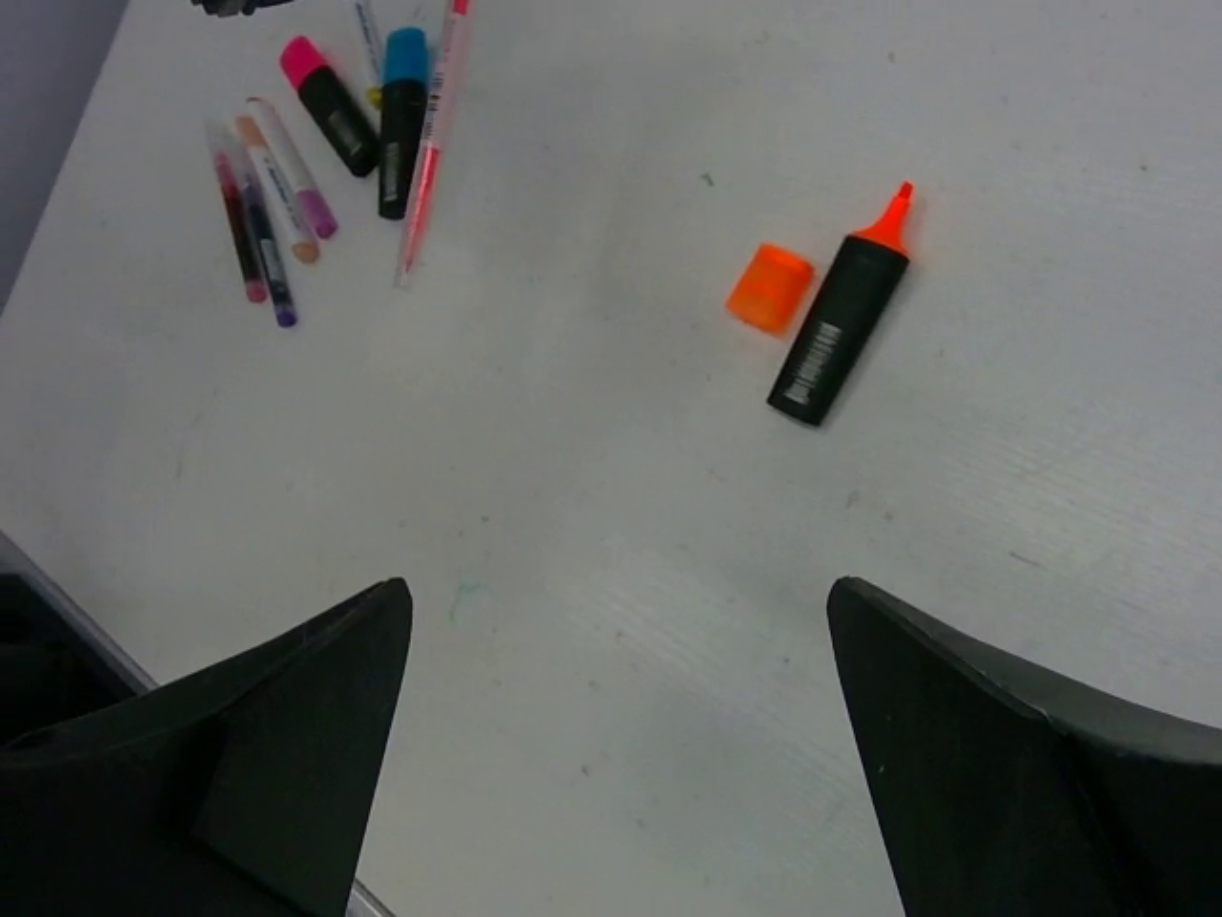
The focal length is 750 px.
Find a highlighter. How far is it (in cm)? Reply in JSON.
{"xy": [867, 268], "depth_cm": 28.7}
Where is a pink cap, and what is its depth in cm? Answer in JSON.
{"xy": [302, 58], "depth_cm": 44.0}
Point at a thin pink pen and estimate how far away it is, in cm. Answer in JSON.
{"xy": [443, 86], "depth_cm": 41.2}
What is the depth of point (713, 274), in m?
0.330
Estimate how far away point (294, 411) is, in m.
0.426
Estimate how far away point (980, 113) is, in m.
0.292
